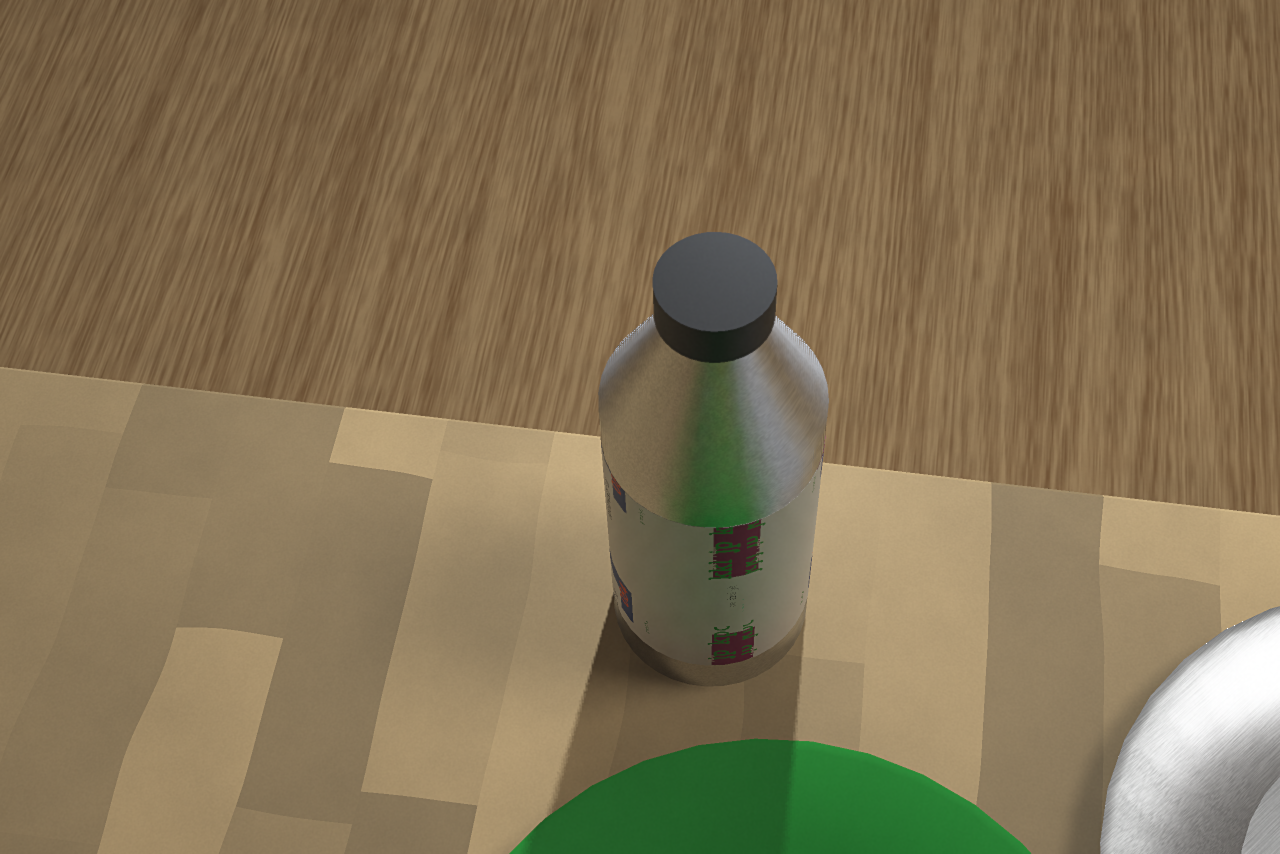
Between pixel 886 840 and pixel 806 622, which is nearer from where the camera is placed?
pixel 886 840

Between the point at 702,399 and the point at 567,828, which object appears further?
the point at 567,828

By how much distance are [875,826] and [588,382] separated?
115.1cm

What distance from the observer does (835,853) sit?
20.49 inches

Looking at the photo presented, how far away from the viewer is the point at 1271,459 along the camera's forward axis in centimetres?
159.1

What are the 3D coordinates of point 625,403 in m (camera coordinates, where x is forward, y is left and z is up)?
(0.467, 0.004, 0.006)

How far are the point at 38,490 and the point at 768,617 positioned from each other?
25.0 cm

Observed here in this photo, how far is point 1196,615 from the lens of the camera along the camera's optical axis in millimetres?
569

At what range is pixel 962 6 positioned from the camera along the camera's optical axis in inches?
74.72

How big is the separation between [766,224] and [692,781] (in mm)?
1264

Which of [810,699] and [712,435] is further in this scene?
[810,699]

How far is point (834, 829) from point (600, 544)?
0.123m

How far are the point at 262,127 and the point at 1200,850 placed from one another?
58.23 inches

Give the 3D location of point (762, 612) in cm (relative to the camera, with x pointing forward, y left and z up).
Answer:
(52.6, -3.5, -5.3)

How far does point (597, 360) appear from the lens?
1.667 metres

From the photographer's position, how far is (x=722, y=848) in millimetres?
522

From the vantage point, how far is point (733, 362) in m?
0.446

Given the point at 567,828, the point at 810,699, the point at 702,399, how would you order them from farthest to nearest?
1. the point at 810,699
2. the point at 567,828
3. the point at 702,399

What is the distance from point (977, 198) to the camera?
1758mm

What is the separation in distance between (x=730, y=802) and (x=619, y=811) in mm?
32

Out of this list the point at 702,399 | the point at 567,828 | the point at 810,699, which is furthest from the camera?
the point at 810,699

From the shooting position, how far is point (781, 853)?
20.54 inches

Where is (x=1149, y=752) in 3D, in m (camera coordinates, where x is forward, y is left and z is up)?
(0.529, -0.147, -0.094)
